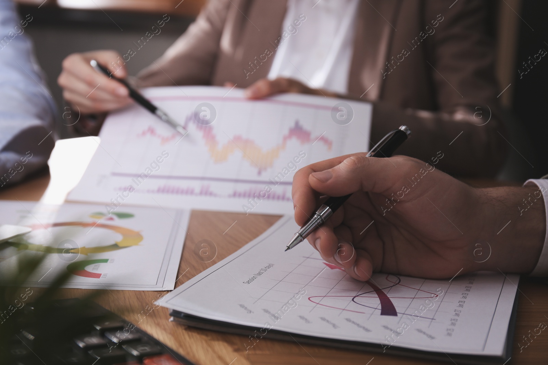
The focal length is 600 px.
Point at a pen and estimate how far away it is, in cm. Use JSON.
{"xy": [339, 200], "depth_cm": 46.4}
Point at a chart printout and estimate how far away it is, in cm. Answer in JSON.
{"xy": [348, 300], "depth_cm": 42.1}
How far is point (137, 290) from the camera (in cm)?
44.1
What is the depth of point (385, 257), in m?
0.474
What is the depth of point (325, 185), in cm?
44.8
